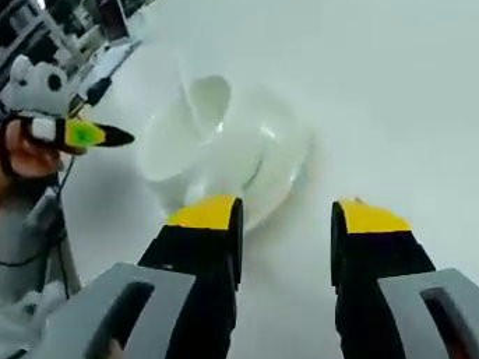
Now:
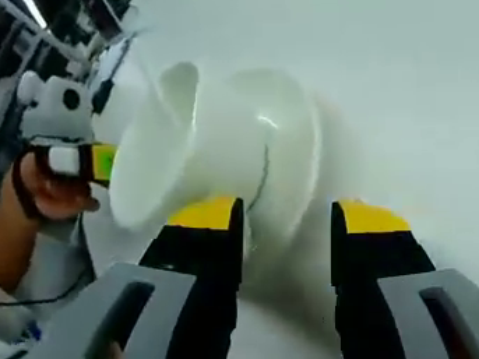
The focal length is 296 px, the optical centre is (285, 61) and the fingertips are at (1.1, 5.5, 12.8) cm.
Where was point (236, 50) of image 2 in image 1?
[242, 76]
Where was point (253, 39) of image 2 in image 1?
[258, 70]
